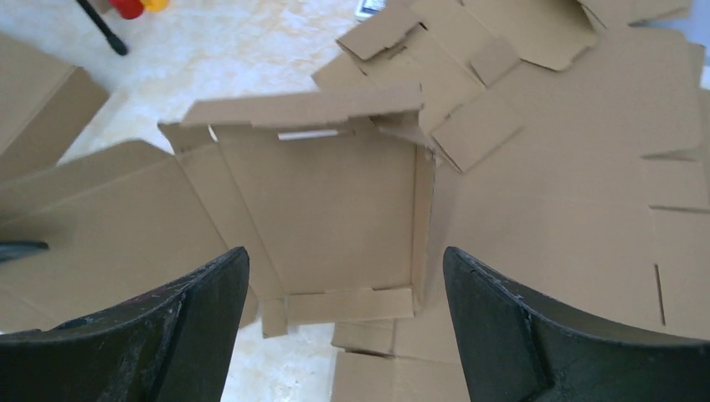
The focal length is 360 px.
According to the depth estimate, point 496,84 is 43.8cm from the camera.
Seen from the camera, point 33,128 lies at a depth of 42.7cm.
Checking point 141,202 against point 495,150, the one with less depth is point 141,202.
